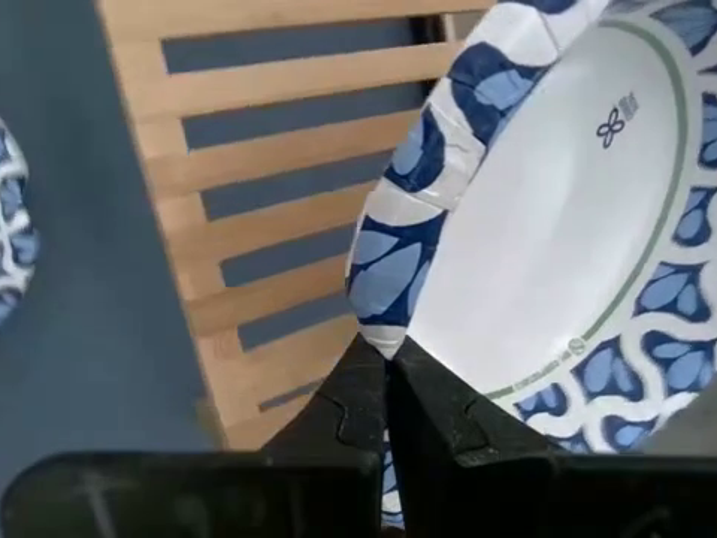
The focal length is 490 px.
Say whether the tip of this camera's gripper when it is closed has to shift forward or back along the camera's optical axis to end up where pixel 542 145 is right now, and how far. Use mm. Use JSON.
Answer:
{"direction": "forward", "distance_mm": 49}

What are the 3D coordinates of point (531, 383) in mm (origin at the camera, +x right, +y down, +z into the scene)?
(63, 42, 181)

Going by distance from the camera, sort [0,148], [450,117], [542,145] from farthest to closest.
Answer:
1. [0,148]
2. [542,145]
3. [450,117]

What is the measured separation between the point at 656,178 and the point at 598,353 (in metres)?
0.067

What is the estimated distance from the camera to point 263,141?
183mm

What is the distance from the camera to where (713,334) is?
178 millimetres

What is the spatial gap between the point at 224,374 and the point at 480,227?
0.360ft

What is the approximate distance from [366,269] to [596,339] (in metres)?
0.131

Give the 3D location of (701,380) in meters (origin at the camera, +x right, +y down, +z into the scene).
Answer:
(0.122, 0.040, 0.177)

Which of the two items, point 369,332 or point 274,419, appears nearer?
point 369,332

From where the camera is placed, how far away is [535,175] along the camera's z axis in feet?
0.532

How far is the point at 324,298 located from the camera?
0.206m

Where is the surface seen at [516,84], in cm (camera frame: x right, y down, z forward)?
(2.6, -3.1, 8.2)

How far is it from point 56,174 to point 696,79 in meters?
0.295

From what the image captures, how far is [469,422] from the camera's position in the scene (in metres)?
0.067

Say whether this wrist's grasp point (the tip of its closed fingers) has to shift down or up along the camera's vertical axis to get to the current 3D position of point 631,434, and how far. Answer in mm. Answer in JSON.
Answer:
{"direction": "down", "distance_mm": 39}

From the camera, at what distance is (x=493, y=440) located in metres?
0.062

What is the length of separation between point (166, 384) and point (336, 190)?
174mm

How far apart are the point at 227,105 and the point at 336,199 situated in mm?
57

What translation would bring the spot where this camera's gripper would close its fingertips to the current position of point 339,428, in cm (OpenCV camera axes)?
(-0.8, 0.2, -4.6)

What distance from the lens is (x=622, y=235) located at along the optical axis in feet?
0.598

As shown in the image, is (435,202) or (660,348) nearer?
(435,202)

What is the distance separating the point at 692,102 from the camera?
0.552 feet

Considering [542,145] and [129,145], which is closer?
[542,145]

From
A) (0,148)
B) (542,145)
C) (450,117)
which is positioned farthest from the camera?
(0,148)

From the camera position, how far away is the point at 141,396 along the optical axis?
11.17 inches

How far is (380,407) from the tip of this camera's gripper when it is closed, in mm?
39
